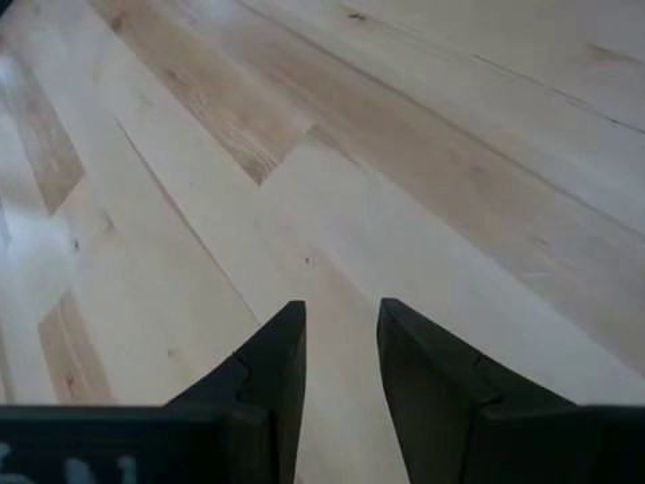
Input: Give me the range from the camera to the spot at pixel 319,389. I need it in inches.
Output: Around 6.9 inches
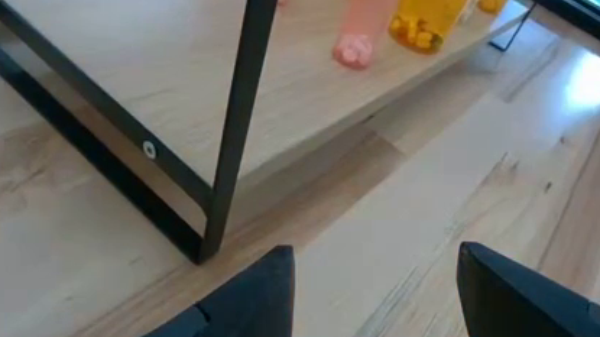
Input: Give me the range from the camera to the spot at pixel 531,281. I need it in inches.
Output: Around 3.1 inches
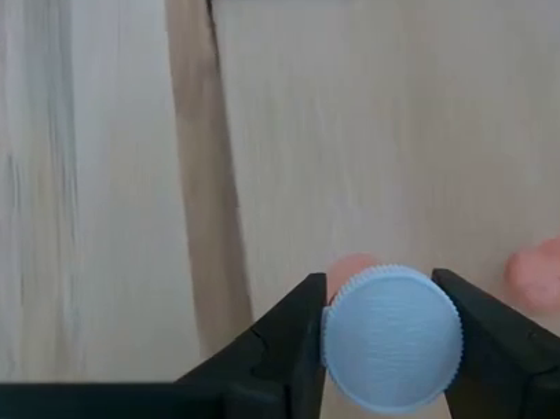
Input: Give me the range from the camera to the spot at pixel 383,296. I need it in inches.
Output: Around 3.2 inches
